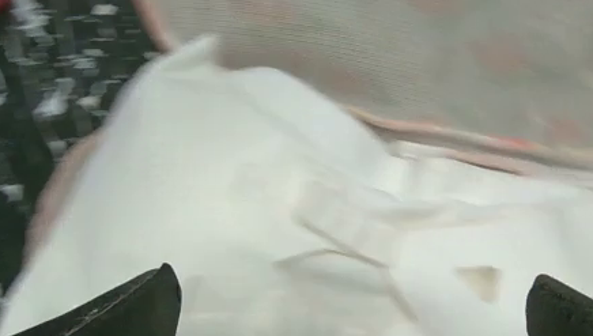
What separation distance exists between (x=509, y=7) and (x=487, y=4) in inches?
0.52

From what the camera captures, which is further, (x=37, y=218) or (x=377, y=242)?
(x=37, y=218)

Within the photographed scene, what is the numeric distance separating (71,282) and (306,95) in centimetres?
12.9

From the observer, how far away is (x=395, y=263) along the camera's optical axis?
0.239 meters

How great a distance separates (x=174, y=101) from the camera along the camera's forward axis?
10.11 inches

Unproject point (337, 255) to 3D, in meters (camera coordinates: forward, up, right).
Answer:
(0.238, -0.036, 0.017)

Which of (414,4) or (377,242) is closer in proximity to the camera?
(377,242)

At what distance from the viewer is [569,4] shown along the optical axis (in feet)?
0.990

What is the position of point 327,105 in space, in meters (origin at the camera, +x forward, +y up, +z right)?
(0.274, 0.028, 0.015)

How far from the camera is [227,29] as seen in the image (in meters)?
0.290

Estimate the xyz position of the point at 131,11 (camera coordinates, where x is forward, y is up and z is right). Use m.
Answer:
(0.317, 0.079, -0.083)

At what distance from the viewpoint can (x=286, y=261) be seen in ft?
0.769

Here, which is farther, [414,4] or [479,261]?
[414,4]

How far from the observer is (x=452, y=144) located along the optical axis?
0.282 metres

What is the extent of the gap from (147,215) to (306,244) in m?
0.064

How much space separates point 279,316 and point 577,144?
17.4 centimetres

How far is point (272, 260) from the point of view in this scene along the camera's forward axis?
0.768 feet

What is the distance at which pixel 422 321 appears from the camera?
23.6 centimetres

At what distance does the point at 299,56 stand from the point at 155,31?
6.9 centimetres

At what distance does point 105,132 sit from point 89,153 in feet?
0.051

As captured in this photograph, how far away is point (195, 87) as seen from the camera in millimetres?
261
